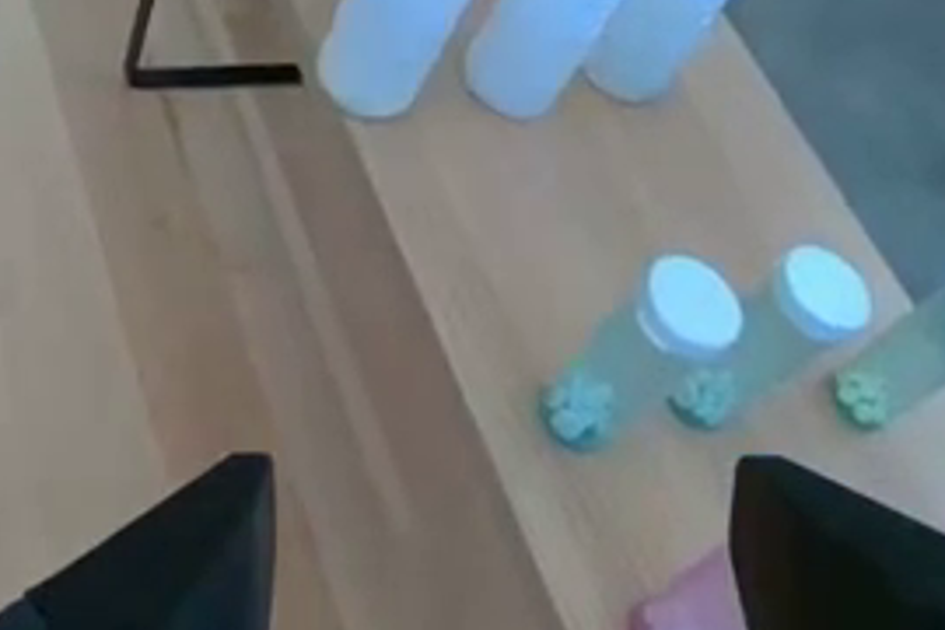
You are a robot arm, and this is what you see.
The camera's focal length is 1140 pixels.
Which edge should a side-to-side scan start from, left or right, if the small whitish medicine bottle @ (673,327) is meant to come after the white cap @ (820,288)?
Right.
Suppose I flip the picture like a mirror. Where does the small whitish medicine bottle @ (673,327) land relative to the white cap @ (820,288): right or left?
Right.
